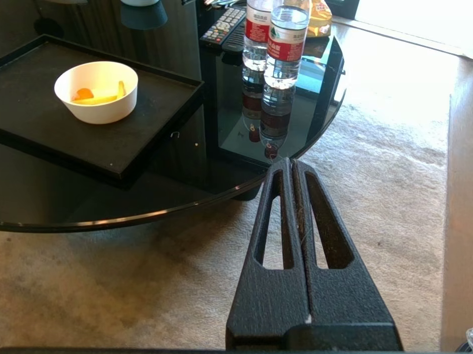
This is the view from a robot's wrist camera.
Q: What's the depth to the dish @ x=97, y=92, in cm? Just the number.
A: 53.9
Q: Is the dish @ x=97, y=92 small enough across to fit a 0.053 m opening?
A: nope
